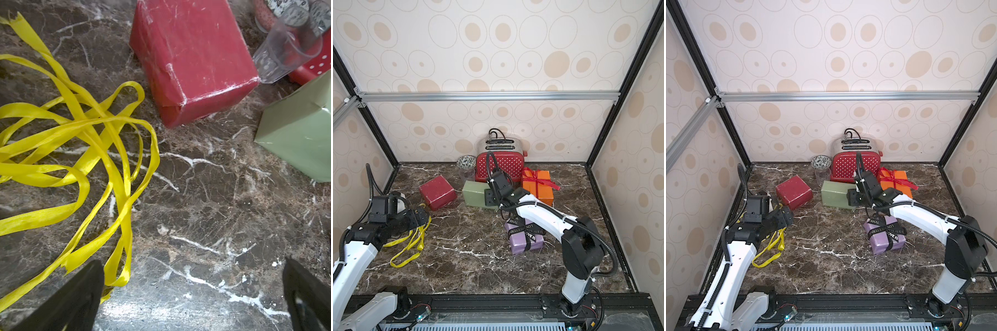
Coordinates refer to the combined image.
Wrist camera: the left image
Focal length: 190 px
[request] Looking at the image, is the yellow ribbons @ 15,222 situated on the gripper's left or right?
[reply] Left.
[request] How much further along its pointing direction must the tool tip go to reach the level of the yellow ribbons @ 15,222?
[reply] 9.2 centimetres.
